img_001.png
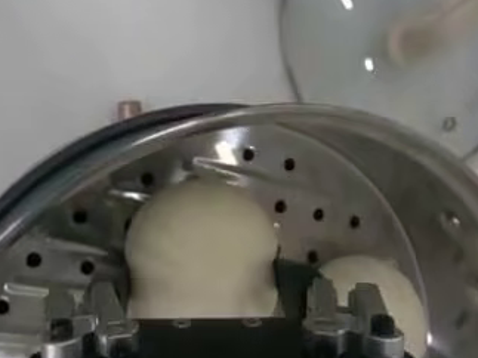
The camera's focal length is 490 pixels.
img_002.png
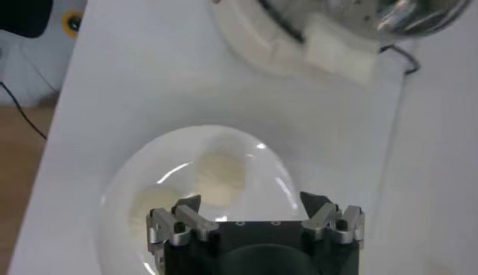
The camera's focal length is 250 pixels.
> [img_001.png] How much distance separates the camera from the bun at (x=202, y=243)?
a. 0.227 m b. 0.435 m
a.
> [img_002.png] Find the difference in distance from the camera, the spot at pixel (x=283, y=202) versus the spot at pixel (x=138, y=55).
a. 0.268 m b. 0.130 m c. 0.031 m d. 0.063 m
d.
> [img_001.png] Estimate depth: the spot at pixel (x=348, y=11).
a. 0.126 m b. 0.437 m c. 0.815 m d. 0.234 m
b.
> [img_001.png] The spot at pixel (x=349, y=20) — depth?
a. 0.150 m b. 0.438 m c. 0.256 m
b.
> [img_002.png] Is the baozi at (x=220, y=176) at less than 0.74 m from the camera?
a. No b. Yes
b.
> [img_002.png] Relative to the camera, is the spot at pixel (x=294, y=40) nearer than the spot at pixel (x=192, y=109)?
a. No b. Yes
b.
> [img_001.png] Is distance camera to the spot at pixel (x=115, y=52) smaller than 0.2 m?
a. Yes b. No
b.
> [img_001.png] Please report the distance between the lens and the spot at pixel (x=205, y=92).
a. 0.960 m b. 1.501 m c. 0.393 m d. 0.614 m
c.
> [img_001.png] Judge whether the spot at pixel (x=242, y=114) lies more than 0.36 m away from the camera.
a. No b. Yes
a.
